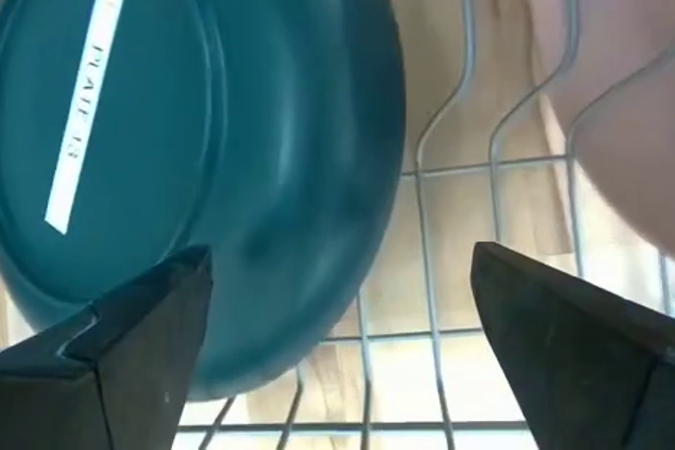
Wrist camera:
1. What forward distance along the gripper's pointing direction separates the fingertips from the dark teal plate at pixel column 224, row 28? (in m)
0.028
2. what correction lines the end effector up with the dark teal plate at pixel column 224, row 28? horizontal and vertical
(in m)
left: 0.032, up: 0.051
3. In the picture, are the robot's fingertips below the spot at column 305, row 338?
no
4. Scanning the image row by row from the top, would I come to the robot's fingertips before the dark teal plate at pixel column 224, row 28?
no
